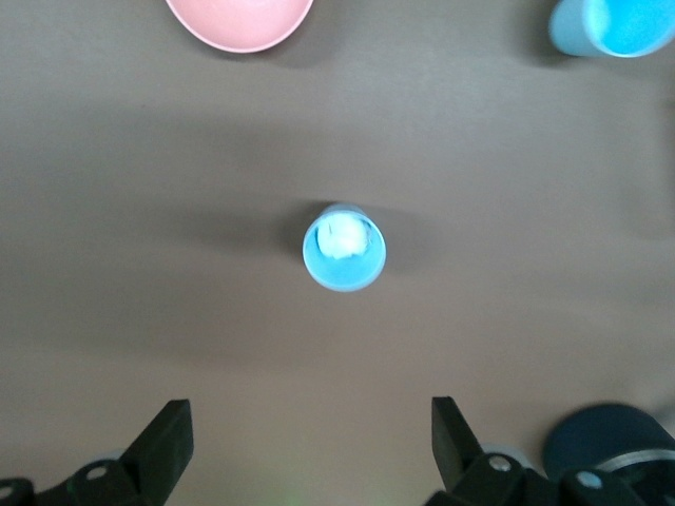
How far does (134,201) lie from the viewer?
0.449 metres

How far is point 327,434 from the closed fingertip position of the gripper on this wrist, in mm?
440

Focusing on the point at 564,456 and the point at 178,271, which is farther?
the point at 564,456

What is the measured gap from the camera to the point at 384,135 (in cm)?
42.0

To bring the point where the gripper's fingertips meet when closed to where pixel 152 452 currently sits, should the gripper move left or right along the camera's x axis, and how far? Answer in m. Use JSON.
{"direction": "left", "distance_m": 0.044}

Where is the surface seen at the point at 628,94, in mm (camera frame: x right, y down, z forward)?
(286, -159, 401)

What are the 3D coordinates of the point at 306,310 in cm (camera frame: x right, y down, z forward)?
(-4.1, 6.7, 49.3)

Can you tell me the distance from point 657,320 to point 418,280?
0.973ft

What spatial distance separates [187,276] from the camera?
48.1 cm

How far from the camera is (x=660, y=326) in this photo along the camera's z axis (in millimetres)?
490

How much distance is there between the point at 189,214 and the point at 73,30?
0.204 metres

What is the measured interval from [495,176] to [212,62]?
311mm

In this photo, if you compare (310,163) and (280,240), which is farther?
(280,240)

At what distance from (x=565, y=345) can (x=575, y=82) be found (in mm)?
305

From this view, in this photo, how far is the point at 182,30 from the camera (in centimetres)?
38.9

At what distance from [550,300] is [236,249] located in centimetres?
37.3

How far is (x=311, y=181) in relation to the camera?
0.439 m

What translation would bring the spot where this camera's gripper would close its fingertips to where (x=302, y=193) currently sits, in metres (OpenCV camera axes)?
(-0.030, -0.126, 0.280)

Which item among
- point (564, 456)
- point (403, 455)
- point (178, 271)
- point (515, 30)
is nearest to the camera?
point (515, 30)

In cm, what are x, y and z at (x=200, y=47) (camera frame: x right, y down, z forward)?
(-13.5, -20.1, 39.4)

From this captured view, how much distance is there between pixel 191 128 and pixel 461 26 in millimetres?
285

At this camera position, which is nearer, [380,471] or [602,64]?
[602,64]

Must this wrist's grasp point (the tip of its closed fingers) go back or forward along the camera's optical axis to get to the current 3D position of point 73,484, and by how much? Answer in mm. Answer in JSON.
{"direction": "back", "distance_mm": 65}

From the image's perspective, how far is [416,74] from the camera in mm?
399

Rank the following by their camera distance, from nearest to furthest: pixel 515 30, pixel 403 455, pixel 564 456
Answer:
pixel 515 30 < pixel 564 456 < pixel 403 455

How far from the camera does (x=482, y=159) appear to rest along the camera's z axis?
42.6 cm

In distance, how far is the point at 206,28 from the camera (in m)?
0.359
